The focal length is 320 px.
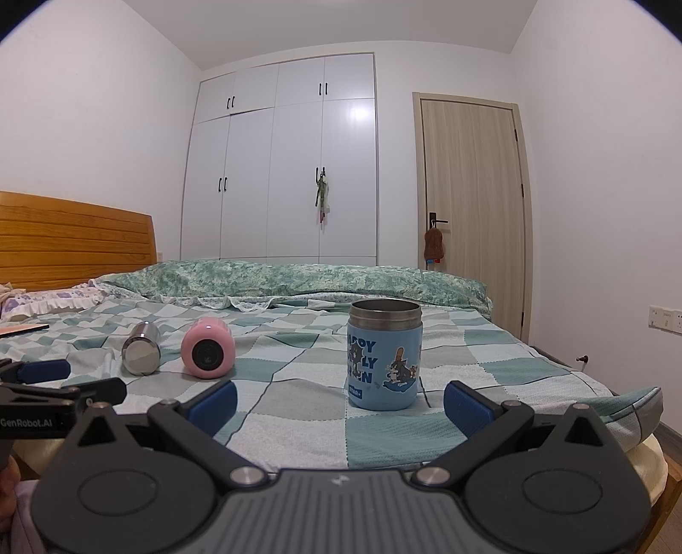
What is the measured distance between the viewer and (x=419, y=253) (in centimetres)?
226.0

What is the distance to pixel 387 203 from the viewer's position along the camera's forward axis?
225.2cm

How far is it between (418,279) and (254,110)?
7.350 feet

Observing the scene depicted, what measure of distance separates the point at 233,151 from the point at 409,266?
1.77m

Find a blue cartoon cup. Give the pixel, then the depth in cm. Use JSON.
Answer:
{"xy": [385, 354], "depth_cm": 30.5}

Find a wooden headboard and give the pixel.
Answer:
(73, 241)

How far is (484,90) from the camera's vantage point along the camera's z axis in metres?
2.01

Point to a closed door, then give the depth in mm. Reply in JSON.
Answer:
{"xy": [473, 188], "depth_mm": 2143}

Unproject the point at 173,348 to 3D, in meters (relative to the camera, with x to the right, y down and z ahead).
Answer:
(-0.316, 0.076, 0.523)

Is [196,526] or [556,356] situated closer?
[196,526]

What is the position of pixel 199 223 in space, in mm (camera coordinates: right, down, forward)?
(-1257, -722, 2482)

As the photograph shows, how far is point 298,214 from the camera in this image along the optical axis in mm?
2353

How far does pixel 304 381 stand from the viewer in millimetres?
390

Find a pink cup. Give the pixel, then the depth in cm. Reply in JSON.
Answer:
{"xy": [208, 348], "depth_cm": 40.2}

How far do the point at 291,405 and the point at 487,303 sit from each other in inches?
42.68

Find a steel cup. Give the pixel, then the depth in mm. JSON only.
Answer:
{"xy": [142, 347], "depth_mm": 398}

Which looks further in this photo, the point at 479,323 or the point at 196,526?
the point at 479,323

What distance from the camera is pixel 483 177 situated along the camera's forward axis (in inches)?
83.42

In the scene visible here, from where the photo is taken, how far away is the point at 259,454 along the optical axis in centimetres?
22.3

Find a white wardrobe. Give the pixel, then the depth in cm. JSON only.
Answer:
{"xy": [281, 162], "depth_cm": 232.4}

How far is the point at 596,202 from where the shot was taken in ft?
4.15

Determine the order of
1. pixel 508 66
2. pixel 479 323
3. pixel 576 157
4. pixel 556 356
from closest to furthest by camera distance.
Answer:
pixel 479 323, pixel 576 157, pixel 556 356, pixel 508 66

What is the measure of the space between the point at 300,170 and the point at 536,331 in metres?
2.21
